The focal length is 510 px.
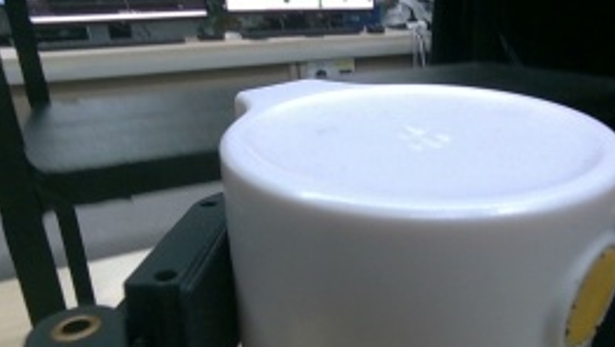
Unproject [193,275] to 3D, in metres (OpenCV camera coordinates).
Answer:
(-0.016, 0.014, 0.073)

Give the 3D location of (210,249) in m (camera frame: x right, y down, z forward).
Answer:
(-0.015, 0.012, 0.080)

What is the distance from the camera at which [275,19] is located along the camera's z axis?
1866 mm

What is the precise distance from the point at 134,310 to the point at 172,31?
1.755 m

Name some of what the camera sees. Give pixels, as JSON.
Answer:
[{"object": "white-lidded glass spice jar", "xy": [418, 256]}]

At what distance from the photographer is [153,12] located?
5.465 ft

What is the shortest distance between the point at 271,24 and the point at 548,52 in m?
0.993

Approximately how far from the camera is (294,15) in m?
1.895

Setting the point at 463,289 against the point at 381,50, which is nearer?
the point at 463,289

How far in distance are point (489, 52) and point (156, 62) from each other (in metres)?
0.863

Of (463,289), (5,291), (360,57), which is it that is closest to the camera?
(463,289)

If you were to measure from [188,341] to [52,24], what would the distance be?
1.705 meters

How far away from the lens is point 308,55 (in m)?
1.481

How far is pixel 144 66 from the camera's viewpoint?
1335 millimetres

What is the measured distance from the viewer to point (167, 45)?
1.521 meters

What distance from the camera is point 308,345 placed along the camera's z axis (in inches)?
2.57

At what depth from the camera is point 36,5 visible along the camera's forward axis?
1523mm

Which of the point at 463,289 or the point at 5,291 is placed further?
the point at 5,291
